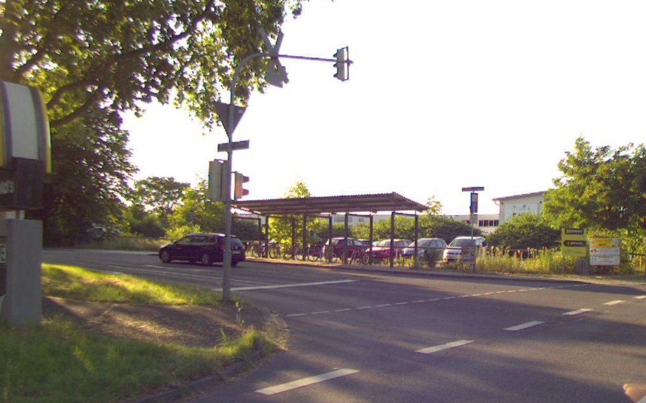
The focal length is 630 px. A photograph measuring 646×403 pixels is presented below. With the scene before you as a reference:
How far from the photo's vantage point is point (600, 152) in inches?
1363

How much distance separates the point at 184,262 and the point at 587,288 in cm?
1824

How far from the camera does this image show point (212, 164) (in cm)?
1401

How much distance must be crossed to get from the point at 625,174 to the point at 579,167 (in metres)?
2.45

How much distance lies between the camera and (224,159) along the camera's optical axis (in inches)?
558

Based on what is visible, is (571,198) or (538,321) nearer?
(538,321)

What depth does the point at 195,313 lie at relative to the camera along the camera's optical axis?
11.7 metres

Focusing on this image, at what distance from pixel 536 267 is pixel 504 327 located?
18138 mm

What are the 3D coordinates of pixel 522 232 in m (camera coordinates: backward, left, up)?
(-45.66, -14.86, -2.15)

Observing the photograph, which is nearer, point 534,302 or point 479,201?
point 534,302

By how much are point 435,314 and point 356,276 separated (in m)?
11.0

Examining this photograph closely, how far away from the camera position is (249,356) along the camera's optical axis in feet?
26.4

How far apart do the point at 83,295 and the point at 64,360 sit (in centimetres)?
691

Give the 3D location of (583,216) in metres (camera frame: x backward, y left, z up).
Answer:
(-31.18, -13.36, -0.70)

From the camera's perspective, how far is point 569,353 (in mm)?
8302

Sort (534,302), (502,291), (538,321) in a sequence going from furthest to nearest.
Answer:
(502,291) > (534,302) > (538,321)

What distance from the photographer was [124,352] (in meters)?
7.45

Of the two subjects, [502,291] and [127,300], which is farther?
[502,291]

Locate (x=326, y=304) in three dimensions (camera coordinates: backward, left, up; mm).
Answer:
(-14759, -96, -2317)

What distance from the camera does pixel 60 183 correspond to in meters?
55.1

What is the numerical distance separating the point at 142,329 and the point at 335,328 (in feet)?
10.6

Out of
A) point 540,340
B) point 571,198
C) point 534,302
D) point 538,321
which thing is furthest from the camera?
point 571,198

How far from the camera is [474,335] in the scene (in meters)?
10.2
